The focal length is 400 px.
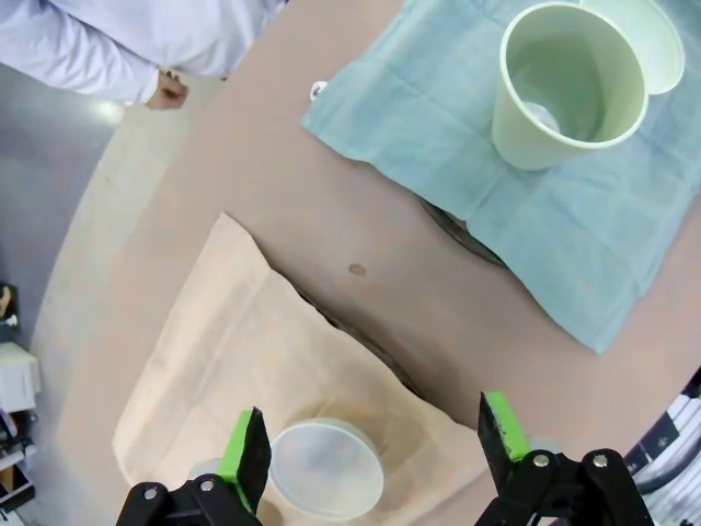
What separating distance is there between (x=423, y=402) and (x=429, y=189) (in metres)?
0.19

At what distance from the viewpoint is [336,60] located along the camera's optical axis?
0.36 m

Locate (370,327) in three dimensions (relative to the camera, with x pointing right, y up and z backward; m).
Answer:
(0.020, -0.056, -0.376)

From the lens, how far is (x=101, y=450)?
49.3 centimetres

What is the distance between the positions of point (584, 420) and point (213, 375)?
0.40 meters

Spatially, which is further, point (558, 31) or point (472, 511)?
point (472, 511)

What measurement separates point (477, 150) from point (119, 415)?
1.821 ft

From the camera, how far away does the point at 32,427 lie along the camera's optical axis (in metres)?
1.84

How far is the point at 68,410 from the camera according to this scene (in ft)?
1.66

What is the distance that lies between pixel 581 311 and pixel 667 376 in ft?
0.47

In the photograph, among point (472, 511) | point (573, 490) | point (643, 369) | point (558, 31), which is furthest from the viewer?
point (472, 511)

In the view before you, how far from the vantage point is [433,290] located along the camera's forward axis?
35.9 centimetres

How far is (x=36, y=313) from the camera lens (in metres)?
1.70

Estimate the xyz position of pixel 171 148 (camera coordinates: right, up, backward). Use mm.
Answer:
(-698, 471, -1407)

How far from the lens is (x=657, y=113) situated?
0.938 feet

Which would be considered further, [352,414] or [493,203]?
[352,414]

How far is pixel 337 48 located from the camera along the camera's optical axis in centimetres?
35.8

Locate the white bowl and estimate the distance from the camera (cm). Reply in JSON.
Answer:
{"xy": [325, 469], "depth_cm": 37.2}
